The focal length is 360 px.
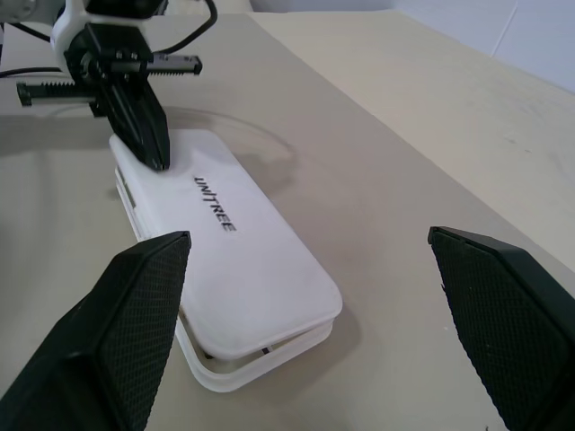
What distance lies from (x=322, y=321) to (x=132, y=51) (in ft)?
0.702

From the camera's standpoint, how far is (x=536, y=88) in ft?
1.973

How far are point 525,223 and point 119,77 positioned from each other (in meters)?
0.358

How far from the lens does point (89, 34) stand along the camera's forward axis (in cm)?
23.0

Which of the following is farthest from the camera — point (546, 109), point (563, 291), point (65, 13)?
point (546, 109)

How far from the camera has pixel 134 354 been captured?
2.57 inches

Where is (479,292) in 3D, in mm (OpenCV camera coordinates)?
(43, 17, 77)

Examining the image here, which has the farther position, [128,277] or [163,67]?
[163,67]

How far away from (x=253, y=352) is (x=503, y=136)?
1.454 feet

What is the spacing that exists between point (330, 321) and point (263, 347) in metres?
0.040

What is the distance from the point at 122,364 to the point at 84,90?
254 mm

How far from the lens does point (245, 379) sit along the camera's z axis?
0.562 ft

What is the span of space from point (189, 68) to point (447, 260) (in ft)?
0.867

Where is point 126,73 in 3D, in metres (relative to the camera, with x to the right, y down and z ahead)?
(-0.108, -0.099, 0.243)

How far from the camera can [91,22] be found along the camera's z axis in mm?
234

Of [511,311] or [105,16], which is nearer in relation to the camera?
[511,311]

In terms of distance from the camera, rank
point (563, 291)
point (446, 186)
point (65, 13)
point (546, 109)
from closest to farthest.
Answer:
point (563, 291) < point (65, 13) < point (446, 186) < point (546, 109)

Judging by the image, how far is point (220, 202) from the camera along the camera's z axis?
231 millimetres

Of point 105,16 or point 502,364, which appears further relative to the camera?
point 105,16

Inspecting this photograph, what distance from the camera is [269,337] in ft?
0.538

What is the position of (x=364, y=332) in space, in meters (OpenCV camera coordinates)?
(0.047, 0.067, 0.202)

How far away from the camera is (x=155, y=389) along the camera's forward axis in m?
0.076

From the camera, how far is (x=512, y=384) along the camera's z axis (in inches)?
2.63
